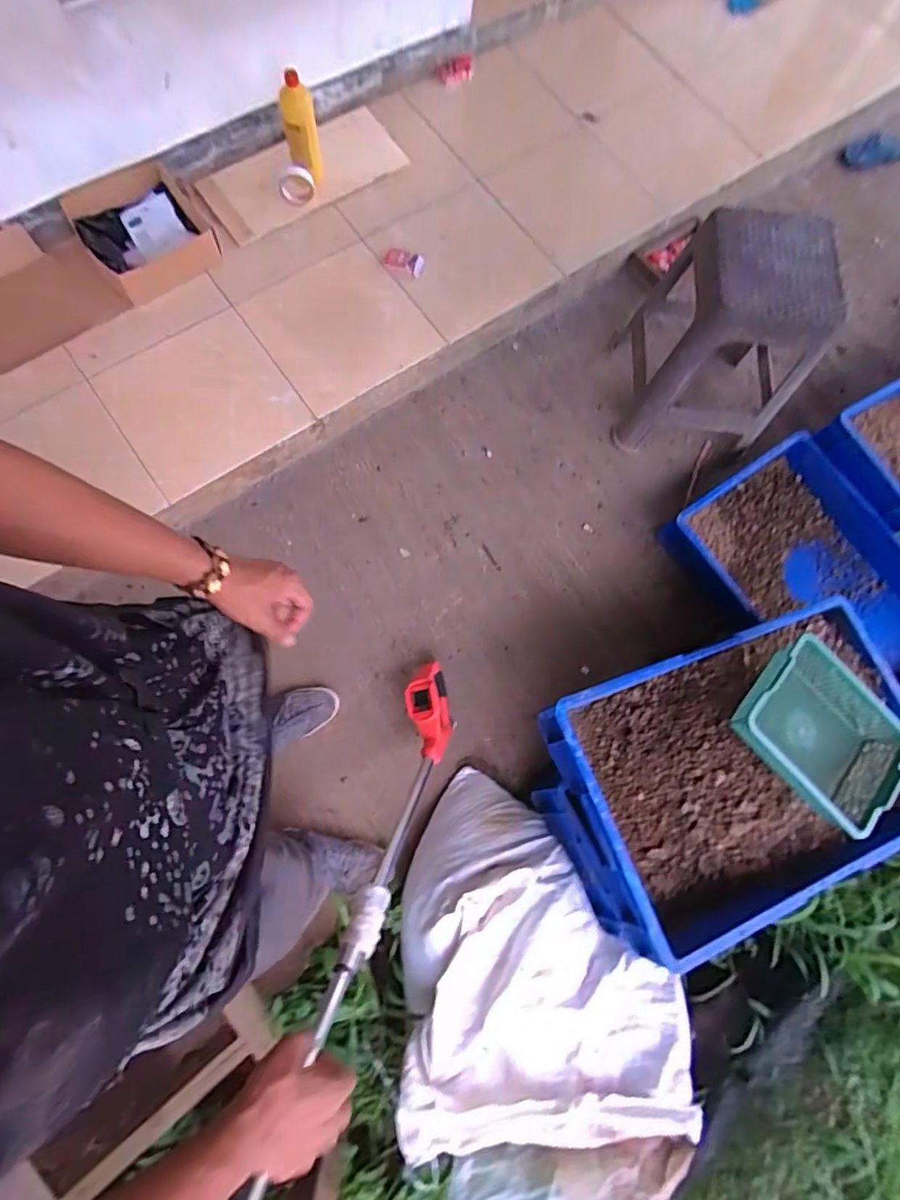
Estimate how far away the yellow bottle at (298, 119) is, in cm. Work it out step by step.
Edge pixels: (296, 71), (314, 182)
Actual size ≈ 28.3 cm
Apparent size = √((314 − 296)² + (182 − 71)²) = 112 px
Focal length ≈ 560 px
Depth = focal length × actual size ÷ apparent size = 560 × 28.3 ÷ 112 = 141.5 cm
